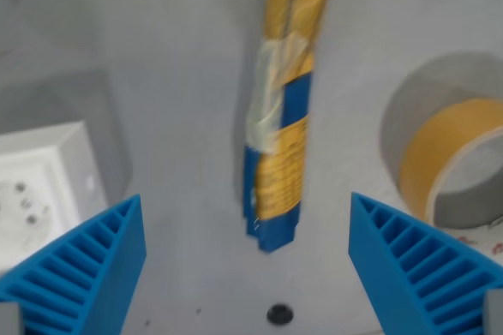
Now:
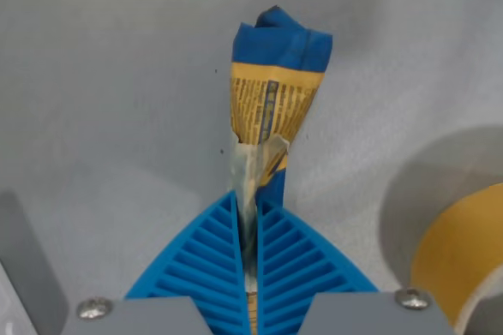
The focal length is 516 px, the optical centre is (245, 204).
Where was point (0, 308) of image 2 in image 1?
[85, 162]
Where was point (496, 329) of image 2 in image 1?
[461, 220]
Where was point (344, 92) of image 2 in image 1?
[367, 14]
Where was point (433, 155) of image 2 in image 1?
[428, 72]
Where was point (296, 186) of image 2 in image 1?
[321, 88]
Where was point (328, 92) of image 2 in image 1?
[355, 14]
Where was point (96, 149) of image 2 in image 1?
[171, 43]
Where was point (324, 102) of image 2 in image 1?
[351, 21]
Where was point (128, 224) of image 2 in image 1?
[188, 108]
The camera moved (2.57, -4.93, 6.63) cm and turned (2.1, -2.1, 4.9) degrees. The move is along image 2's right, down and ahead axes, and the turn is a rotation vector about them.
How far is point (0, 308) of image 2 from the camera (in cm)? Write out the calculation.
Same point in image 1: (85, 162)
Lens distortion: small
With the camera's turn undone = (85, 162) rotated by (-2.1, 2.1, -4.9) degrees = (104, 194)
Parallax in y = 194 - 308 = -114 px
Pixels from centre = 194 - 204 = -10 px
Depth = (focal length × move down - pixels from centre × move ahead) / parallax = (516 × (-4.93) - (-10) × 6.63) / (-114) = (-2543.88 - (-66.3)) / (-114) = -2477.58 / (-114) = 21.7 cm
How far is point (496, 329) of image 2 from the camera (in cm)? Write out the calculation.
Same point in image 1: (461, 220)
Lens distortion: small
With the camera's turn undone = (461, 220) rotated by (-2.1, 2.1, -4.9) degrees = (485, 220)
Parallax in y = 220 - 329 = -109 px
Pixels from centre = 220 - 204 = 16 px
Depth = (focal length × move down - pixels from centre × move ahead) / parallax = (516 × (-4.93) - 16 × 6.63) / (-109) = (-2543.88 - 106.08) / (-109) = -2649.96 / (-109) = 24.3 cm
